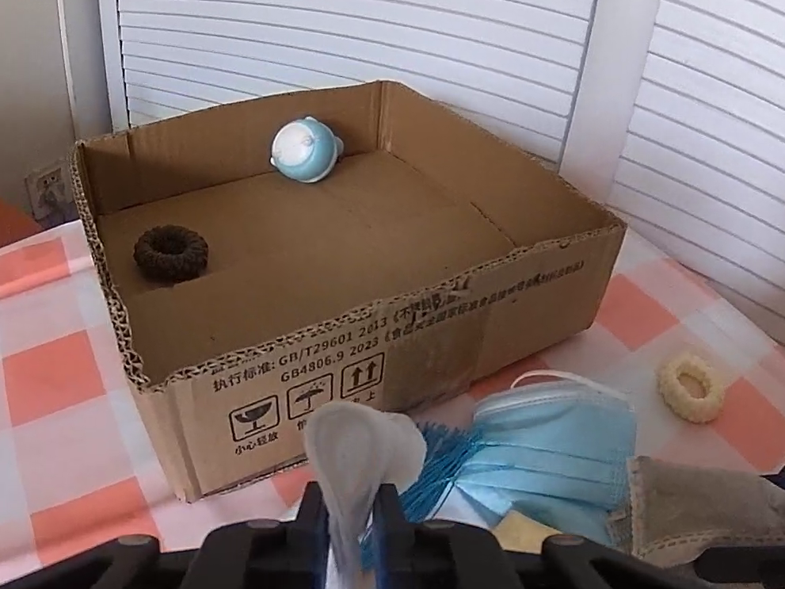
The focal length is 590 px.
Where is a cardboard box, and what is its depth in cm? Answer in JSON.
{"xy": [440, 258], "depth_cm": 35.8}
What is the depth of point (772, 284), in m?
0.431
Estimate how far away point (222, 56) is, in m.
0.711
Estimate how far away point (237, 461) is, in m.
0.242
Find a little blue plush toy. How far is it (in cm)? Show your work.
Location: (304, 147)
Edge pixels: (286, 177), (323, 124)
Size in the image = √((323 - 286)² + (177 - 124)²) = 65 px
True size ≈ 4.6 cm
Depth = focal length · true size / size in the image = 590 · 4.6 / 65 = 41.8 cm
